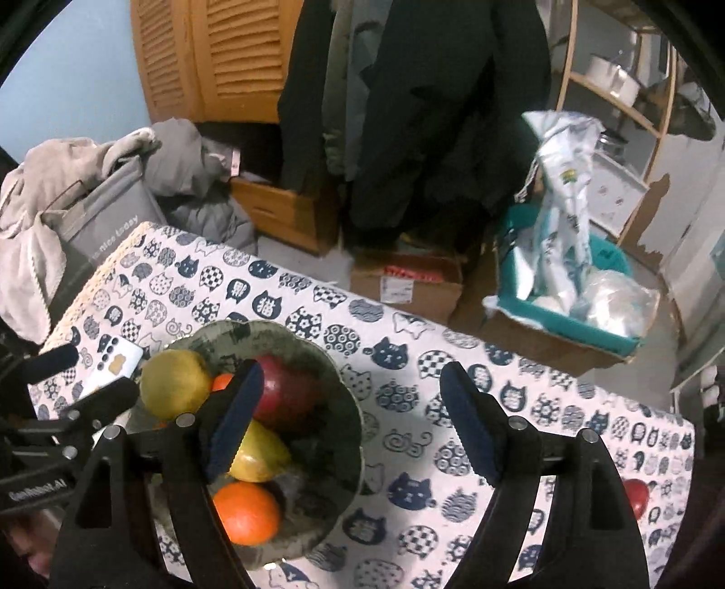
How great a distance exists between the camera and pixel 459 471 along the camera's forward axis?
20.3 centimetres

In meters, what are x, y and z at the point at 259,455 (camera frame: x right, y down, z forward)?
(-0.071, 0.127, 0.185)

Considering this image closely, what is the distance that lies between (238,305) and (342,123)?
339mm

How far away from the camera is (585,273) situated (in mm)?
369

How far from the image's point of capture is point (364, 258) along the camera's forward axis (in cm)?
74.1

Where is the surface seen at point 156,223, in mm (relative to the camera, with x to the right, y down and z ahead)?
(-387, -140, 448)

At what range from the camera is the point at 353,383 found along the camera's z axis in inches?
10.84

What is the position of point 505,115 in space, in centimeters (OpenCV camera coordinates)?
(24.4, -27.9, 32.3)

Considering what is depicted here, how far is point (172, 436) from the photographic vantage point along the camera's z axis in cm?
6.1

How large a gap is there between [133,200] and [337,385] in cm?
49.6

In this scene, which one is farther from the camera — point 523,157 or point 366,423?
point 523,157

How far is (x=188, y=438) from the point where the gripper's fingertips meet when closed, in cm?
8.2

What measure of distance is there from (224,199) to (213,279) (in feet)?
1.835

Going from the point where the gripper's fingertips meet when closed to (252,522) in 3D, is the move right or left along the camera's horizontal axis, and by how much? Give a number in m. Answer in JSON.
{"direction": "left", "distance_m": 0.076}

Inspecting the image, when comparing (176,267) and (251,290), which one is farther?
(176,267)

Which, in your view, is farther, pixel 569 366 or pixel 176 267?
pixel 569 366

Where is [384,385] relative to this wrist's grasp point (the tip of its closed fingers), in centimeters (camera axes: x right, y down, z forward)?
(3.4, 5.7, 14.1)

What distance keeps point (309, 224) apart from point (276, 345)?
1.735 ft

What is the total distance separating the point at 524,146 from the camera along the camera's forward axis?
33.9cm

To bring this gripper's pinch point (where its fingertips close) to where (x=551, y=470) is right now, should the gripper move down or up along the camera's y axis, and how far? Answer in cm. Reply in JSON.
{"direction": "down", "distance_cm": 1.8}

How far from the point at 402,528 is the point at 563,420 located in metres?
0.217

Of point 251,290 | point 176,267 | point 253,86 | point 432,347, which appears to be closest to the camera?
point 432,347

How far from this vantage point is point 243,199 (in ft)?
2.675

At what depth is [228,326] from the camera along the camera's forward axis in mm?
306

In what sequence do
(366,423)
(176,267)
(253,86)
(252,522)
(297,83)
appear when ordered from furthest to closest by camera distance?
(253,86) → (297,83) → (176,267) → (366,423) → (252,522)

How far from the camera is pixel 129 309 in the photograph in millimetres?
326

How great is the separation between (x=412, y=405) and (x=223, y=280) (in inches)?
11.00
